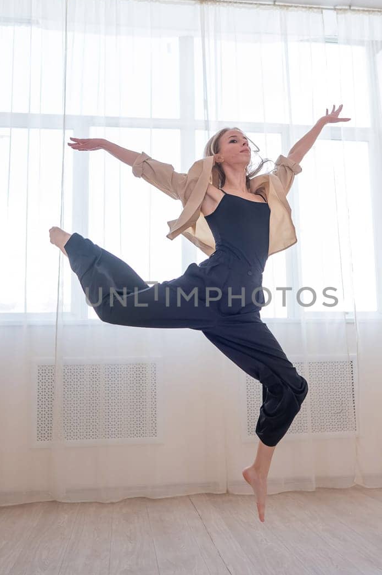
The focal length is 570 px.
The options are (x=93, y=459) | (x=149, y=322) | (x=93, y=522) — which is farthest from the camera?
(x=93, y=459)

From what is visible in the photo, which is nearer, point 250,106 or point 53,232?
point 53,232

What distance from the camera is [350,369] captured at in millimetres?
3401

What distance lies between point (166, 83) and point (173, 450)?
7.17 ft

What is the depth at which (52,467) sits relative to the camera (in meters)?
3.07

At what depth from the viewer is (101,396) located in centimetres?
318

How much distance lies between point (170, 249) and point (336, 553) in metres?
1.87

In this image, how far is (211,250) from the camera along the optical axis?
2.40 m

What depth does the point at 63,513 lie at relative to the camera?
9.30 ft

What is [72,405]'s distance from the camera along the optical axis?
319 centimetres

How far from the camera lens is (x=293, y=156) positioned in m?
2.53

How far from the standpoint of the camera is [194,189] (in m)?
2.28

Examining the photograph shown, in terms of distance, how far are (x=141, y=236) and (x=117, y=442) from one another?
117 cm

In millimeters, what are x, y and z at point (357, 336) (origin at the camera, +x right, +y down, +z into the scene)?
(1008, 294, 3421)

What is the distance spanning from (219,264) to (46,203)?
1.54 m

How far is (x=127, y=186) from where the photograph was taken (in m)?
3.36

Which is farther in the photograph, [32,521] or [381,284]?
[381,284]

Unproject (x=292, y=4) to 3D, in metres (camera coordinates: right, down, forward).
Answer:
(0.66, -1.82, 3.69)

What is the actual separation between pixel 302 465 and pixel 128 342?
1.22 meters

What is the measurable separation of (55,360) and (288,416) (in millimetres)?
1615

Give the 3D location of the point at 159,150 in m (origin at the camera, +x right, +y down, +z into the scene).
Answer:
(-0.18, -0.82, 3.44)

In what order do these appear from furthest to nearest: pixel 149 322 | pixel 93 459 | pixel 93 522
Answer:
pixel 93 459
pixel 93 522
pixel 149 322

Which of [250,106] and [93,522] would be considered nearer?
[93,522]
